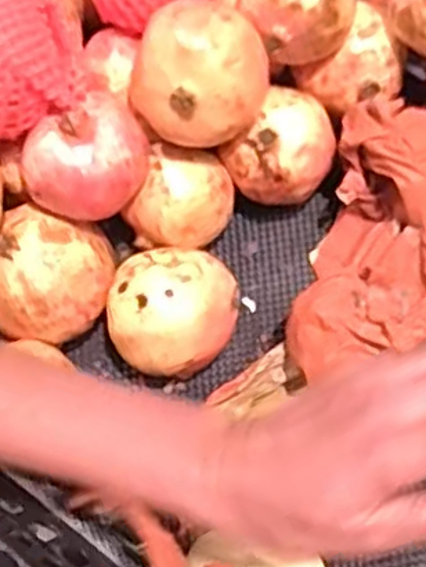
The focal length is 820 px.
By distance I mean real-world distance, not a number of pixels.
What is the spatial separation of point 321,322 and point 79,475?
20.3 centimetres

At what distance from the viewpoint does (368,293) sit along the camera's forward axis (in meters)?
0.517

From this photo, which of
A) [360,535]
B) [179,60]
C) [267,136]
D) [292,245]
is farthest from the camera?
[292,245]

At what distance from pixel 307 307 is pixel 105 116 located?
0.175m

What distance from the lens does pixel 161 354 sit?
54.0 centimetres

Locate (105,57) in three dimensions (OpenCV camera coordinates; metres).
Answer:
(-0.074, -0.157, 0.568)

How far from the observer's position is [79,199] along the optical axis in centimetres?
52.4

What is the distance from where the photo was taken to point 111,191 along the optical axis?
0.524 m

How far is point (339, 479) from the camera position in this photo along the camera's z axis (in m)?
0.324

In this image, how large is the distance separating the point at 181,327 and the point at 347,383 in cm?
20.2

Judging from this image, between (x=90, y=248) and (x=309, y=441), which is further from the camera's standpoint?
(x=90, y=248)

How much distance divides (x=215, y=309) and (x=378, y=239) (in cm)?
12.9

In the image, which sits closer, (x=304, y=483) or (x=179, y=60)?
(x=304, y=483)

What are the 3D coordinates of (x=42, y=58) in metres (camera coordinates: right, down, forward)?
(-0.100, -0.132, 0.487)

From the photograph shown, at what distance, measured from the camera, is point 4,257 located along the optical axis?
1.782ft

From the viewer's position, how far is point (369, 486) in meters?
0.320

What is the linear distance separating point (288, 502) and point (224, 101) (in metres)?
0.267

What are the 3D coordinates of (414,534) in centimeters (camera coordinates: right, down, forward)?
(7.9, 9.9, 32.0)

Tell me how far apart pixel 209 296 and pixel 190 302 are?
14 millimetres

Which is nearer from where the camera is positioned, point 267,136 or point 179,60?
point 179,60

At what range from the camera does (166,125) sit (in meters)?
0.524

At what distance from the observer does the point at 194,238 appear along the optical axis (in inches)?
22.50

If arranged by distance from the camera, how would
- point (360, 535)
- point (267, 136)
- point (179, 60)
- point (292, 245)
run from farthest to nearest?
point (292, 245) > point (267, 136) > point (179, 60) > point (360, 535)
